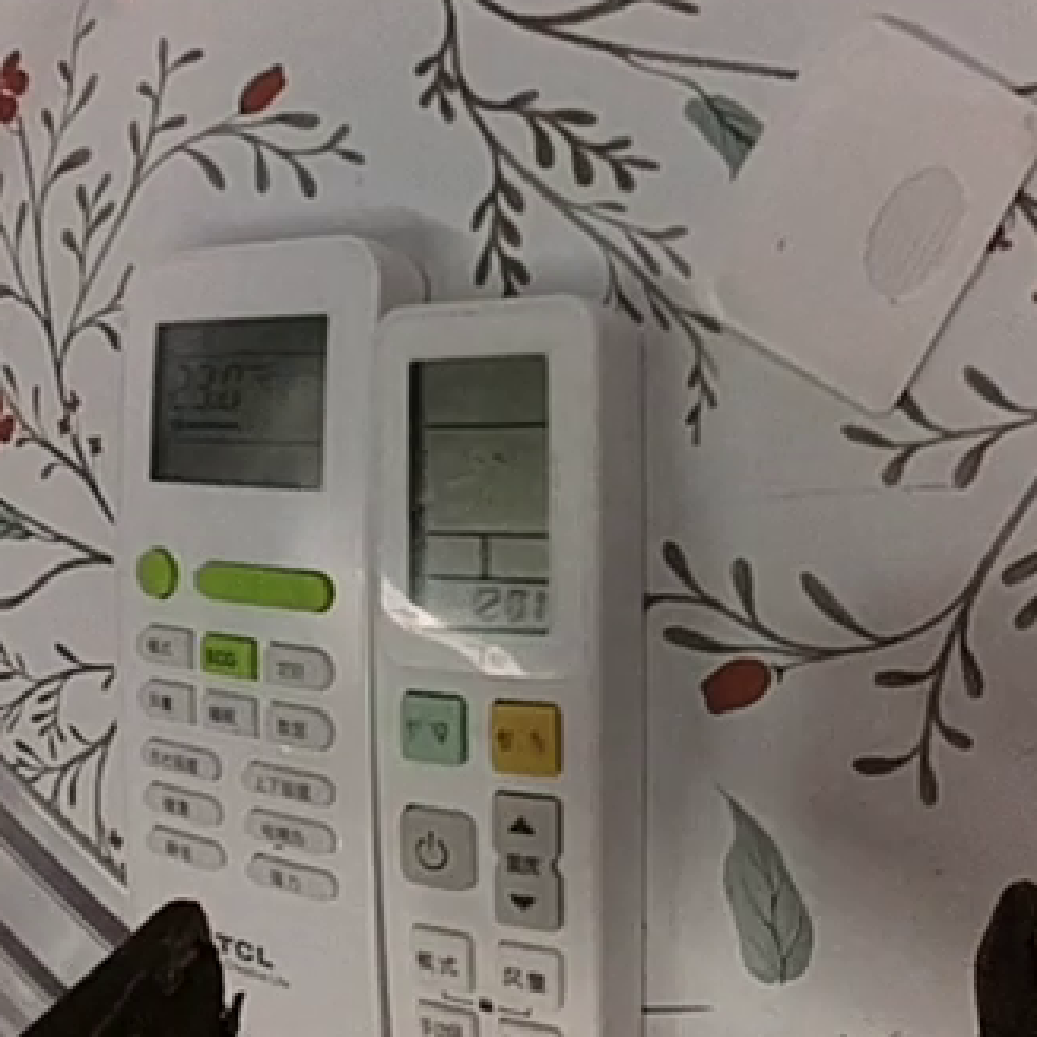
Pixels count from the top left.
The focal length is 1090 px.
**Question:** What is the real-world size of the display at x=477, y=410 at its longest? Give it in cm. Tell me briefly.
**Answer:** 3.7 centimetres, roughly.

**Question:** Please tell me the depth of the display at x=477, y=410 as seen from the camera. Give it in cm. Answer in a sentence.
**Answer:** The display at x=477, y=410 sits about 14.7 centimetres away.

